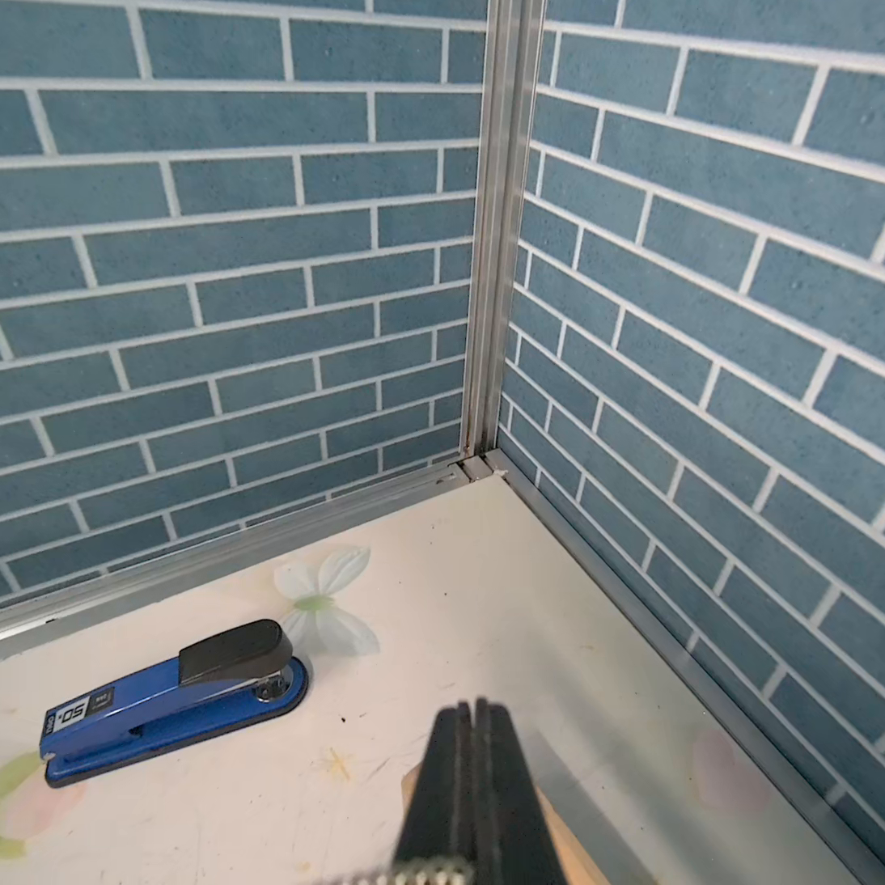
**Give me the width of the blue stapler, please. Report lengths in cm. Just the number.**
5.5

